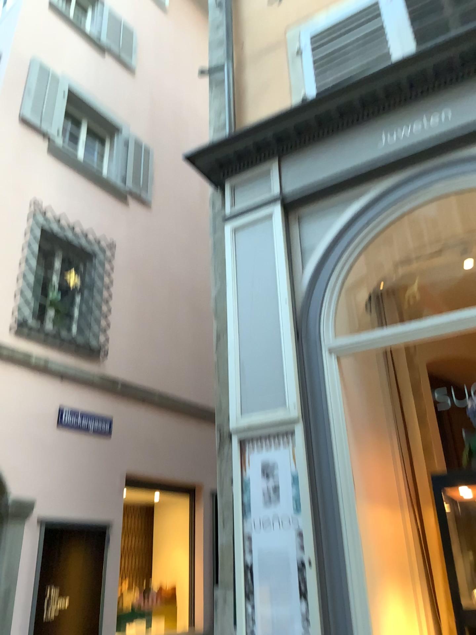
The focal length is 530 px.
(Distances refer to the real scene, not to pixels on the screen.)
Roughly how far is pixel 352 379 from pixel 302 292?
687mm

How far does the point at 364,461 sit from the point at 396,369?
972mm

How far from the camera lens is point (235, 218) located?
4266mm

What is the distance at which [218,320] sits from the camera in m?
4.11

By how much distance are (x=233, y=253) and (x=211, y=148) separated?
0.95m

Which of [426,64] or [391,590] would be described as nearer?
[391,590]

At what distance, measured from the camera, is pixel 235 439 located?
11.6 ft

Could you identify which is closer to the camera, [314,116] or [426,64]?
[426,64]

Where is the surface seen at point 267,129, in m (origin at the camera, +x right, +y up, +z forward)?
(0.24, 1.43, 4.19)

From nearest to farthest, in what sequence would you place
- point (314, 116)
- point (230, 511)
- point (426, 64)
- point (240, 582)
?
point (240, 582) < point (230, 511) < point (426, 64) < point (314, 116)

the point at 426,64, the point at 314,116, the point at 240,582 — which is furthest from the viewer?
the point at 314,116

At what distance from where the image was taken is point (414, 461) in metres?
3.96

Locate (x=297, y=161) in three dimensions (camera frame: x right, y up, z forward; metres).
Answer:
(0.47, 1.16, 4.15)

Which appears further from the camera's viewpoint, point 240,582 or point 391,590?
point 391,590

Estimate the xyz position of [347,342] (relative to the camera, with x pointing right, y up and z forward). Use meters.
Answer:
(0.72, -0.20, 3.46)

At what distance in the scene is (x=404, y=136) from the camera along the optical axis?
3730 mm

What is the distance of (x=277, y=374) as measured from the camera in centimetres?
354

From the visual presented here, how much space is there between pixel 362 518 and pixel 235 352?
135cm

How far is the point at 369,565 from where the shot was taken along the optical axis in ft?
9.95

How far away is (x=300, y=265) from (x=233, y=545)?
6.29ft

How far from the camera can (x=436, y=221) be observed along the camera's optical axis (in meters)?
3.71

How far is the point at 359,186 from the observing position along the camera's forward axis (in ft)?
12.7

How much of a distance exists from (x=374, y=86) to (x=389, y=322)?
185 centimetres
